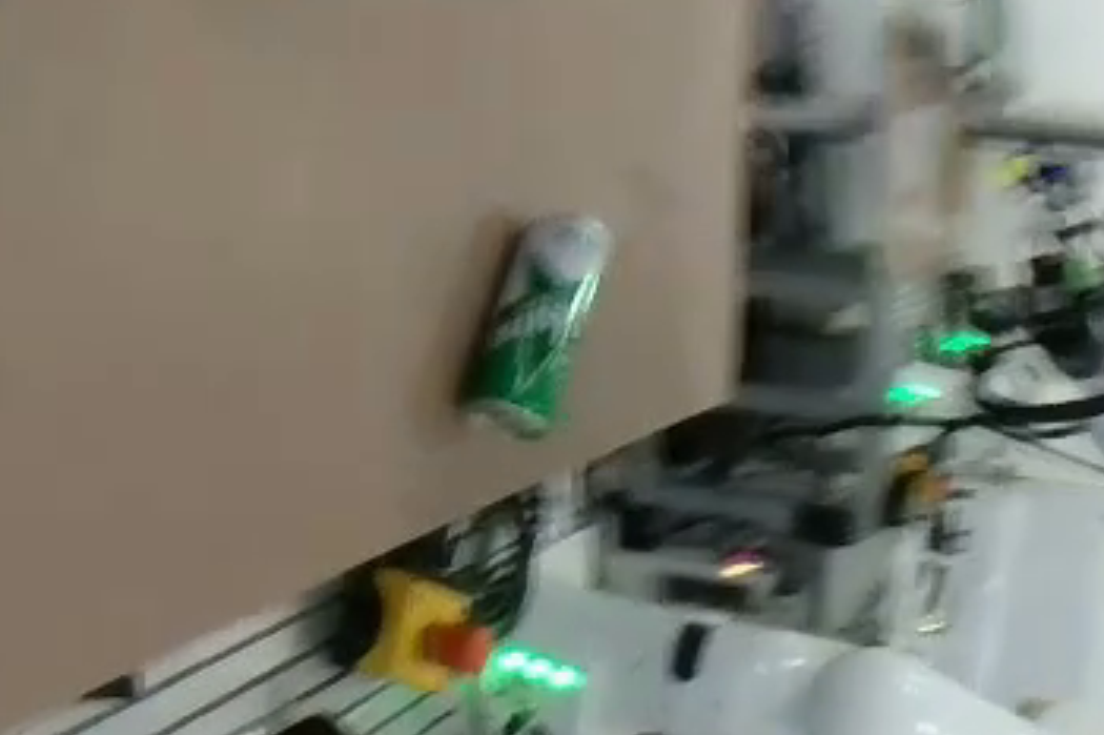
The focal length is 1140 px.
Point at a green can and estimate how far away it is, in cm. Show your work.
Location: (559, 260)
Opposite edges: (505, 427), (570, 219)
Span in pixels = √((570 − 505)² + (427 − 219)²) = 218 px
Actual span ≈ 13.2 cm
Depth = focal length × actual span / span in pixels = 1140 × 13.2 / 218 = 69.0 cm
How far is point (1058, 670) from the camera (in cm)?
270.7
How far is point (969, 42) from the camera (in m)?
2.895
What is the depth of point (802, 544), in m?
3.039
